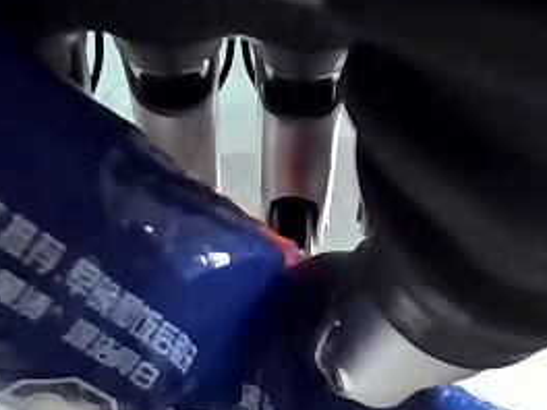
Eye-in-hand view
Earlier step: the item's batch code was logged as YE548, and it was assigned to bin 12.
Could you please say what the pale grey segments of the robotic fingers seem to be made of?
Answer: They seem to be made of metal or a metallic-looking plastic.
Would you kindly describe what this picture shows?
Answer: It is a close-up of silver and black robotic fingers around a glossy dark blue package with white printed characters, against a pale background.
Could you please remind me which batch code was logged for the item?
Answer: The batch code logged was YE548.
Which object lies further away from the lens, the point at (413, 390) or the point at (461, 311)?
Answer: the point at (413, 390)
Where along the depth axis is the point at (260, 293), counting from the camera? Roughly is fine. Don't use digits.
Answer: one hundred millimetres
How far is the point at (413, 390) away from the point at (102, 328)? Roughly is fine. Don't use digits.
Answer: fifty millimetres
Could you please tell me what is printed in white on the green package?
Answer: The package is actually blue, and the white printing on it appears to be Chinese characters.
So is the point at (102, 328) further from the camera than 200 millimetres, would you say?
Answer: no
